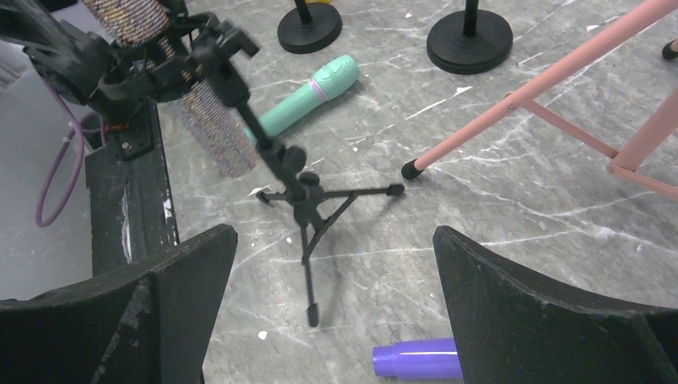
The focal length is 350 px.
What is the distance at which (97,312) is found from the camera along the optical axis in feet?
0.228

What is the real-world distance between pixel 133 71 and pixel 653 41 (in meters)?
0.576

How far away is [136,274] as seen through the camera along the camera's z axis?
0.089 metres

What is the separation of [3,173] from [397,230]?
2.169 ft

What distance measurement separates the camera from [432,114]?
0.451 m

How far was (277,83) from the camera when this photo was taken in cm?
53.8

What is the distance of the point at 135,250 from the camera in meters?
0.446

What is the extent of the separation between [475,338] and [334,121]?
0.406 m

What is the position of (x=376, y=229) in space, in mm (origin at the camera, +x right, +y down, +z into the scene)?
(36, 44, 395)

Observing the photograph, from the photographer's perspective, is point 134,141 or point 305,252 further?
point 134,141

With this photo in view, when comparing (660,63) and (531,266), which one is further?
(660,63)

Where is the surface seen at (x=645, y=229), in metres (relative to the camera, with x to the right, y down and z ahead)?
(0.294, 0.038, 0.336)

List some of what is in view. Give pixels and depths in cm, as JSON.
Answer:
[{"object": "small black tripod stand", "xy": [308, 196], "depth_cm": 32.5}]

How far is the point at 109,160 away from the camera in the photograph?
0.532m

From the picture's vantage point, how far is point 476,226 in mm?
372

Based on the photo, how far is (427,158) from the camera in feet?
1.225

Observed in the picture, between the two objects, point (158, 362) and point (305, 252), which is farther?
point (305, 252)

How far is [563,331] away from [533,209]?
13.64 inches
